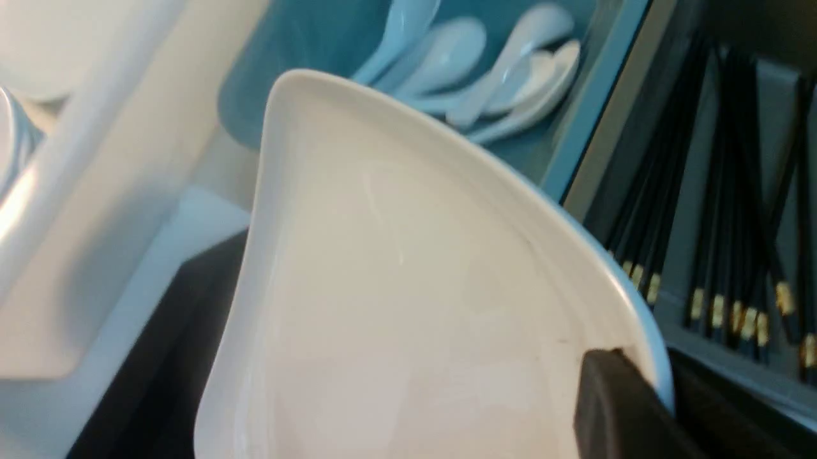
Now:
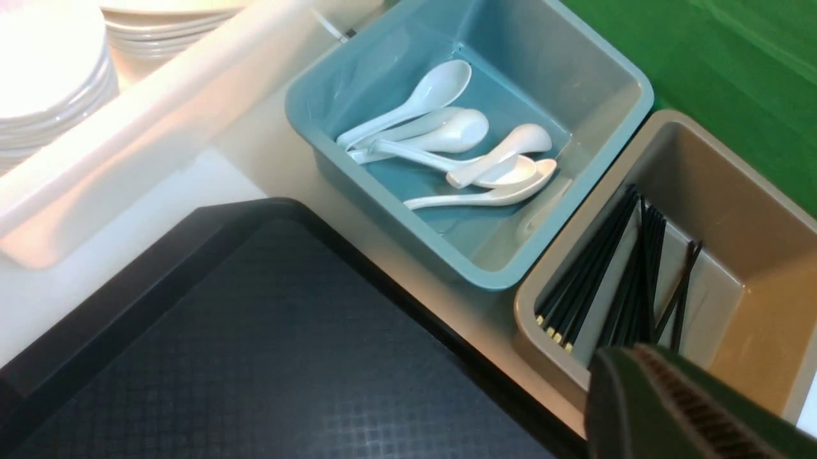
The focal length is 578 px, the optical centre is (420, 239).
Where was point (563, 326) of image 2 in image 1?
[643, 254]
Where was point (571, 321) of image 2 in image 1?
[652, 245]
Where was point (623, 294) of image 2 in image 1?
[715, 187]
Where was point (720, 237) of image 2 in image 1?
out of view
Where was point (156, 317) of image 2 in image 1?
[178, 387]
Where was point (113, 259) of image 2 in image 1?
[127, 339]
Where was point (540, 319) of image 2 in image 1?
[611, 252]
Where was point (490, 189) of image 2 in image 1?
[506, 112]
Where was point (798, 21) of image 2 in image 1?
out of view
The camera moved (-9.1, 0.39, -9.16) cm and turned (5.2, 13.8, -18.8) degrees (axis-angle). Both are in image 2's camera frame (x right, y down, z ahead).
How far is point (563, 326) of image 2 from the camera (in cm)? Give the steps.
Match in image 1: (643, 254)
Lens distortion: small
Corrected for the turn = (643, 254) rotated by (-5.2, -13.8, 18.8) degrees = (474, 350)
Parallax in x = 474 − 563 = -89 px
Pixels from centre = 474 − 420 = 54 px
Depth = (focal length × move right − pixels from centre × move ahead) / parallax = (578 × (-9.1) − 54 × (-9.16)) / (-89) = (-5259.8 − (-494.64)) / (-89) = -4765.16 / (-89) = 53.5 cm
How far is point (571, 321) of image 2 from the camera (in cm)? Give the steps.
Match in image 1: (652, 245)
Lens distortion: small
Corrected for the turn = (652, 245) rotated by (-5.2, -13.8, 18.8) degrees = (484, 344)
Parallax in x = 484 − 571 = -87 px
Pixels from centre = 484 − 420 = 64 px
Depth = (focal length × move right − pixels from centre × move ahead) / parallax = (578 × (-9.1) − 64 × (-9.16)) / (-87) = (-5259.8 − (-586.24)) / (-87) = -4673.56 / (-87) = 53.7 cm
